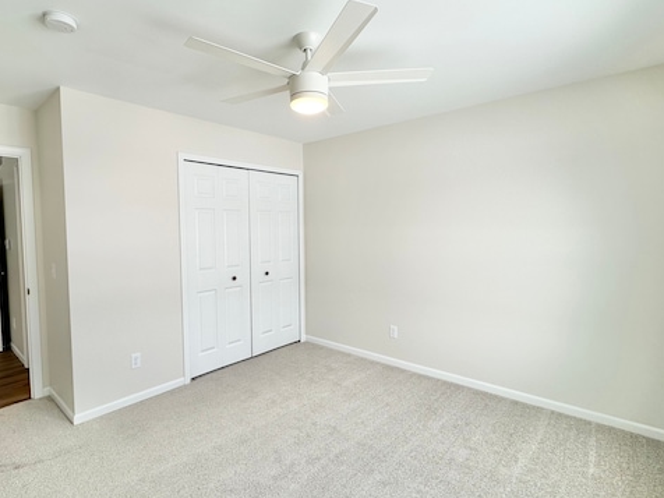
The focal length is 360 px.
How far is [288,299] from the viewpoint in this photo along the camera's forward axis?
427 centimetres

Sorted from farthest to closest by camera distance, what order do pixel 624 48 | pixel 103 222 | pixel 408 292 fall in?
pixel 408 292 > pixel 103 222 > pixel 624 48

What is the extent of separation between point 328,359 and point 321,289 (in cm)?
81

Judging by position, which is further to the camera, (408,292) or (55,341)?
(408,292)

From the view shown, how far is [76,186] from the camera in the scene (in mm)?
2445

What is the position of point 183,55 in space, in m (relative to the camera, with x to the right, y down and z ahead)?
(-0.85, -1.10, 1.99)

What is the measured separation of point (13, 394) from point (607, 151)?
4945 mm

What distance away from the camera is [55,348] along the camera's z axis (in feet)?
8.96

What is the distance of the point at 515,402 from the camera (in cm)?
302

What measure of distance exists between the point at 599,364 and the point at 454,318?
1019mm

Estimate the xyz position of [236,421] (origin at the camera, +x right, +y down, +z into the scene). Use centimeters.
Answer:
(-70, 125, 259)

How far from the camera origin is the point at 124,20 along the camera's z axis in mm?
1625

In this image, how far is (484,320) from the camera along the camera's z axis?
125 inches

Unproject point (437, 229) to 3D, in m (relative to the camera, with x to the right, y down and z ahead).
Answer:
(0.93, -0.18, 3.37)

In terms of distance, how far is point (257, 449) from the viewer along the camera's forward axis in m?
2.28

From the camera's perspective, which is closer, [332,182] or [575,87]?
[575,87]

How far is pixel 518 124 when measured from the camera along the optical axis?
293cm

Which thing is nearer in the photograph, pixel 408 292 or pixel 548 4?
pixel 548 4

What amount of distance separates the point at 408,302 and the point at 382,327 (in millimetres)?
404

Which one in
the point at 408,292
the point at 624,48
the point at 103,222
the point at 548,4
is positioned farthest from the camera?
the point at 408,292

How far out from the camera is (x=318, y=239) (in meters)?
4.25

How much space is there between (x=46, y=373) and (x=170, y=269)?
1.32 metres

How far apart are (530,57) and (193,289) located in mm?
3067
